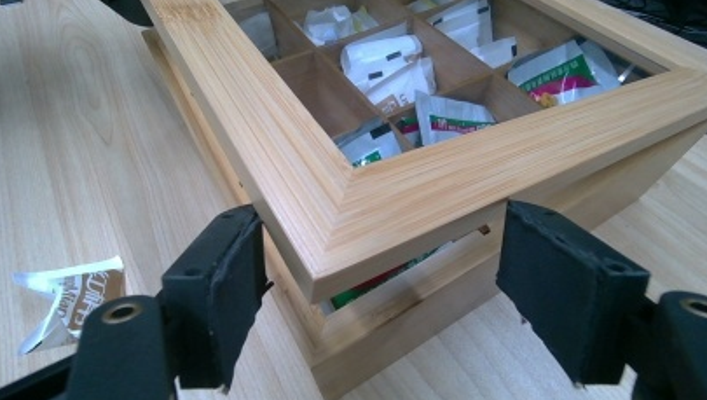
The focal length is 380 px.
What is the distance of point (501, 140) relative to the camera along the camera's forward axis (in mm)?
117

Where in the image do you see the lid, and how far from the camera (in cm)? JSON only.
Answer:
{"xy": [339, 226], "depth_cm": 8.5}

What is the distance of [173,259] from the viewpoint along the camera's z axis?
220mm

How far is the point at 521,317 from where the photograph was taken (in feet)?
0.65

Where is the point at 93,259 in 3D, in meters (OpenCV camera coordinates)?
(-0.154, 0.035, 0.222)

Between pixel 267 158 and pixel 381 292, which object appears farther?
pixel 381 292

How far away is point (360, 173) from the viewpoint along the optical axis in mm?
96

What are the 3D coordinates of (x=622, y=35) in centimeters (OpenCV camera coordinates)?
(14.4, -8.8, 20.3)

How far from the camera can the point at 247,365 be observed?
0.18m

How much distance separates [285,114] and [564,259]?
80mm

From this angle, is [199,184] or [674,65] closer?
[674,65]

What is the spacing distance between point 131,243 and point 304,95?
138 mm

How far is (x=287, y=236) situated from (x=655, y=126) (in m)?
0.14

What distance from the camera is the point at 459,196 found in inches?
3.74

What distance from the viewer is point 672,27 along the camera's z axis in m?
1.49

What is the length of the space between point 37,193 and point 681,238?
41.1 cm

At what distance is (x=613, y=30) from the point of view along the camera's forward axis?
20.7 centimetres
